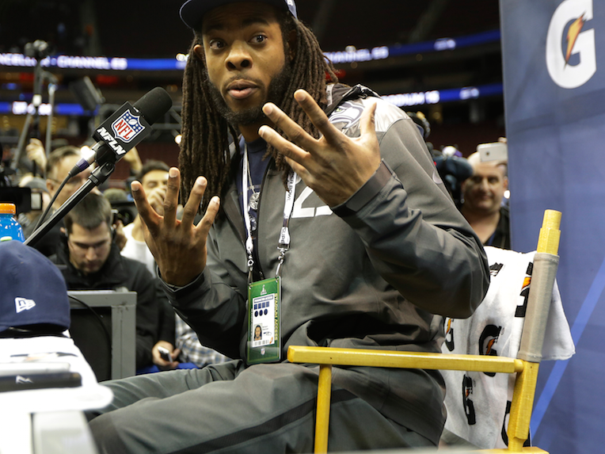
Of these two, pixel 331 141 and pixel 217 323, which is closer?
pixel 331 141

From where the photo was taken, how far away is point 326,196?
115cm

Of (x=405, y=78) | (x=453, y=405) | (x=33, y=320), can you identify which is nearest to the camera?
(x=33, y=320)

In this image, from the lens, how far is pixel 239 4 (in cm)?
154

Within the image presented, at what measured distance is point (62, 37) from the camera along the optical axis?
18.3m

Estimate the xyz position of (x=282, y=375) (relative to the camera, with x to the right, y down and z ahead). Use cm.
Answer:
(-4, 28, 124)

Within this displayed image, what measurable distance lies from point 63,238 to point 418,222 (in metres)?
2.63

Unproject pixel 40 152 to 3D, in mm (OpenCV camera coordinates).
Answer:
(-2342, -666, 5780)

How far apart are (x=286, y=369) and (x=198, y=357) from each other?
2.14 m

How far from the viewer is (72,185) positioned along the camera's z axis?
3601 mm

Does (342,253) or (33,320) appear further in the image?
(342,253)

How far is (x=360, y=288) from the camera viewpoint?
4.49 feet

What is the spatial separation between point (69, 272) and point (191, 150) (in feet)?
5.83

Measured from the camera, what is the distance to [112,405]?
1.30 m

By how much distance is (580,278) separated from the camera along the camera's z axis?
235cm

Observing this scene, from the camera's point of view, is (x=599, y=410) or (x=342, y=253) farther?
(x=599, y=410)

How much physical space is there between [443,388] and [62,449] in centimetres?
109

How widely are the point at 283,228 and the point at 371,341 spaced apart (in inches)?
11.8

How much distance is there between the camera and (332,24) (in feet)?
61.3

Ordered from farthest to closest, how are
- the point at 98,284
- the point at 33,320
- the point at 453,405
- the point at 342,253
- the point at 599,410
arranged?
the point at 98,284, the point at 599,410, the point at 453,405, the point at 342,253, the point at 33,320

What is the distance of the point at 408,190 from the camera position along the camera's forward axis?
4.43 feet

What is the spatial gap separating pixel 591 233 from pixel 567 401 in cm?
59

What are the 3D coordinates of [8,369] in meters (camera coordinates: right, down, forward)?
(-0.32, 0.15, 0.70)
